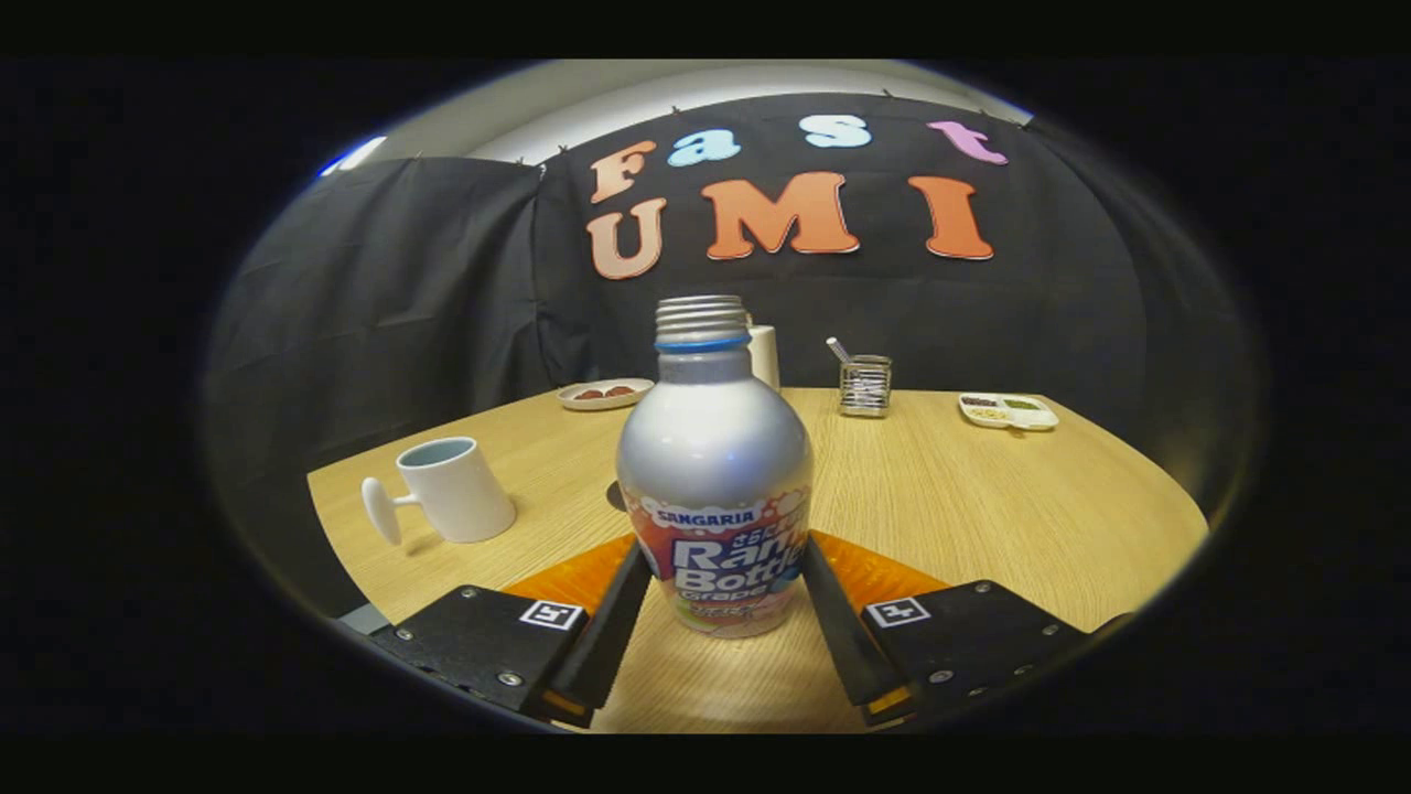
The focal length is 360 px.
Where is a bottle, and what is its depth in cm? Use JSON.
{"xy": [715, 473], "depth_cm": 9.4}
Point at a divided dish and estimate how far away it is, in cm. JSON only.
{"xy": [1009, 409], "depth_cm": 40.5}
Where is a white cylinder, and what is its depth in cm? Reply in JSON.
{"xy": [764, 355], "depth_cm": 56.7}
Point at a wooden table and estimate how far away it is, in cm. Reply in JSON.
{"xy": [993, 496], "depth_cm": 23.4}
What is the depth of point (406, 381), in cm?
63.3
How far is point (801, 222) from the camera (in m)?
0.676
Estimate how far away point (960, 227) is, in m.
0.538
